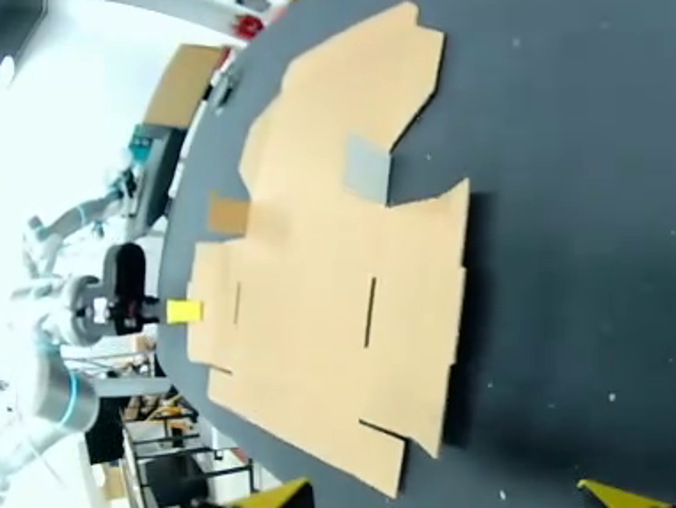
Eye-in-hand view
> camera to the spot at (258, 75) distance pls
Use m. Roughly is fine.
0.57
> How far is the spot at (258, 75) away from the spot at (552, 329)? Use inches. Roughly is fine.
23
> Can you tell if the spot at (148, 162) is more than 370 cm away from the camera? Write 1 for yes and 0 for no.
0
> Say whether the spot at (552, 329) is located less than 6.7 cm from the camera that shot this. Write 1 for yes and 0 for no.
0
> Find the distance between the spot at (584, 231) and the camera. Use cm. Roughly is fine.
14
